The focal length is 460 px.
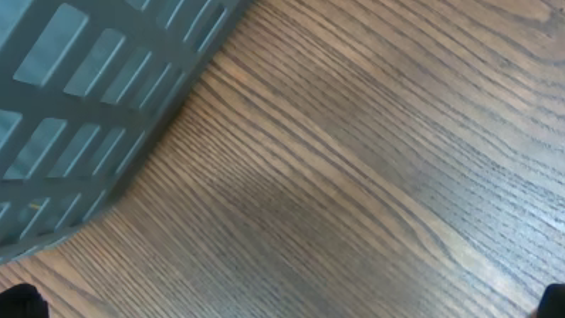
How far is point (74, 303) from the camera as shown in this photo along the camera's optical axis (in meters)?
0.28

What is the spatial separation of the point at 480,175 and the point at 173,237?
0.17 meters

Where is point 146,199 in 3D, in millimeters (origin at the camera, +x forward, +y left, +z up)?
(279, 82, -24)

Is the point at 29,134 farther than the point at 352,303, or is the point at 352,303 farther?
the point at 352,303

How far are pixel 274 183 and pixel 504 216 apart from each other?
0.403 ft

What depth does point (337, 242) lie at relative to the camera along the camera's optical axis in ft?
0.83

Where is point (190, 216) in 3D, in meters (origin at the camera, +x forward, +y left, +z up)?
(0.273, 0.054, -0.034)

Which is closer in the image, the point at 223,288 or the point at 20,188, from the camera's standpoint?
the point at 20,188

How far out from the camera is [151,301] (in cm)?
27.4

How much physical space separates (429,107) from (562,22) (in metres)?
0.08

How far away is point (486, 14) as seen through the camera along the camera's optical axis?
0.24 metres

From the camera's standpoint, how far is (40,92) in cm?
14.1

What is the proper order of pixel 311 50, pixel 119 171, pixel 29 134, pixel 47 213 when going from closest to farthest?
pixel 29 134, pixel 47 213, pixel 119 171, pixel 311 50

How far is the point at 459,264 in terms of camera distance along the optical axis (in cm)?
24.1

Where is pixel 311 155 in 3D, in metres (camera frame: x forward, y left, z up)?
(0.260, -0.016, 0.002)

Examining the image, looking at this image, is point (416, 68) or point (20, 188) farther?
point (416, 68)

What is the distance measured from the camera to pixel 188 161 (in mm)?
275

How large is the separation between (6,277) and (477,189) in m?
0.29

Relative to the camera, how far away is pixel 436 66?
24.9 centimetres

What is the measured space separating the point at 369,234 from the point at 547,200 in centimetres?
9.1

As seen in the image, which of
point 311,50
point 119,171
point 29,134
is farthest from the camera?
point 311,50

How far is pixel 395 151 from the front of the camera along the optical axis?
25.1 cm

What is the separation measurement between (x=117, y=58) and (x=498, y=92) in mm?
190
